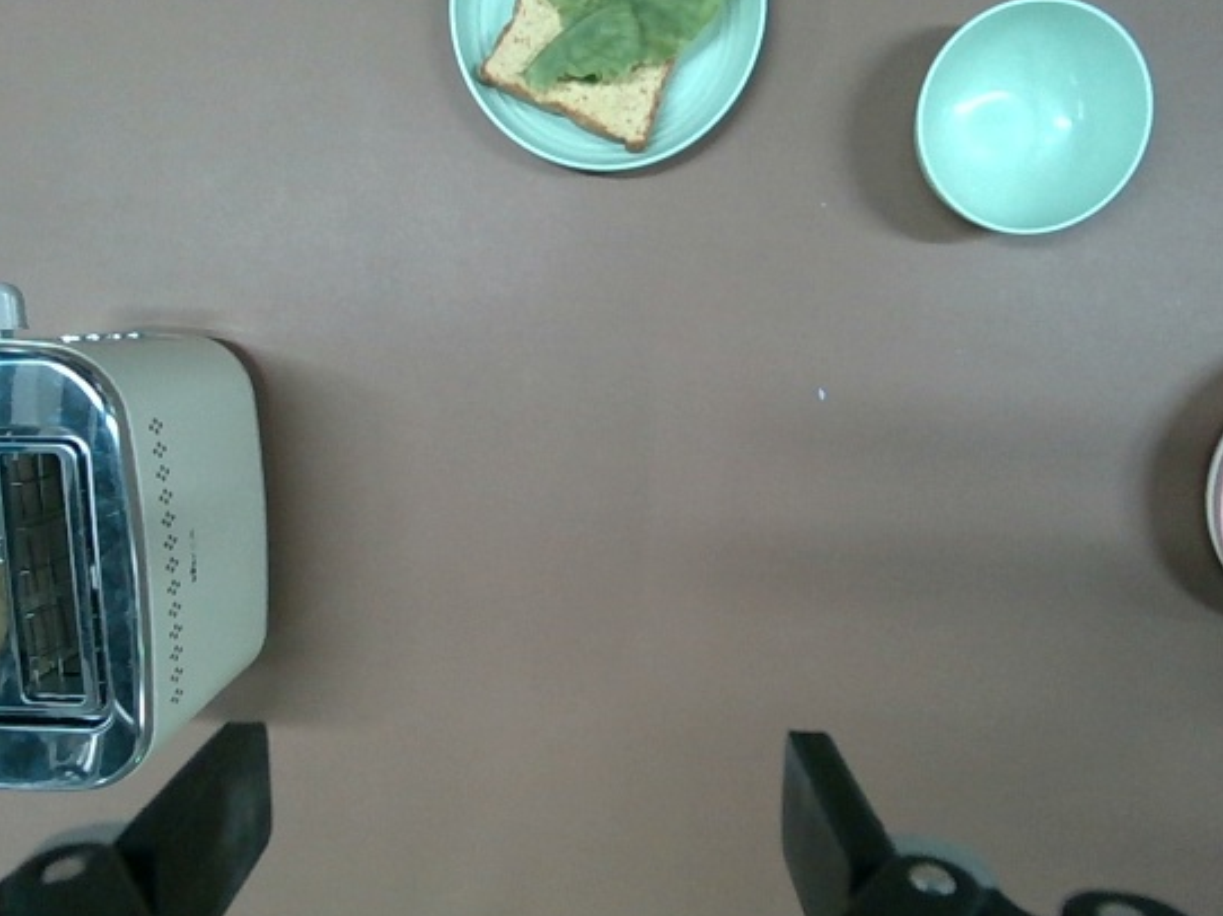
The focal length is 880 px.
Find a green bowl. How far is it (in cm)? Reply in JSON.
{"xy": [1034, 109], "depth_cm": 54.6}
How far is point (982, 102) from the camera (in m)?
0.548
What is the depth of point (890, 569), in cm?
60.9
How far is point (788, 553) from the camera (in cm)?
61.2
